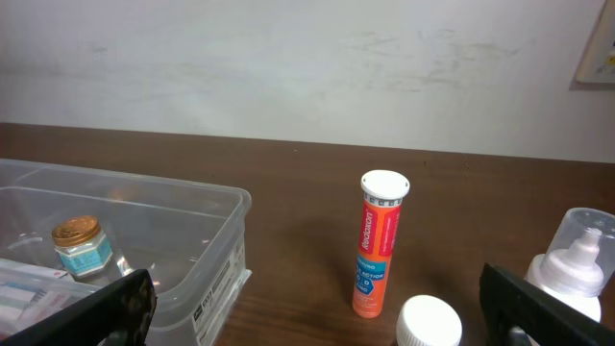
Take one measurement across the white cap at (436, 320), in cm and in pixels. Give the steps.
Actual size ≈ 3.0 cm
Edges: (398, 320), (459, 320)
Size in pixels = 459 - 398 = 61 px
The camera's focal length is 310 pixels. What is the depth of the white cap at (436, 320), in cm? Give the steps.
Distance = focal length · actual size / size in pixels = 310 · 3.0 / 61 = 15.2 cm
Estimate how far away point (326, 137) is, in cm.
61.3
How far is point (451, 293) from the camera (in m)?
0.303
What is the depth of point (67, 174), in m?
0.321
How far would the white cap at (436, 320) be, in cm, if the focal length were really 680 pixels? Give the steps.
Distance = focal length · actual size / size in pixels = 680 · 3.0 / 61 = 33.4 cm
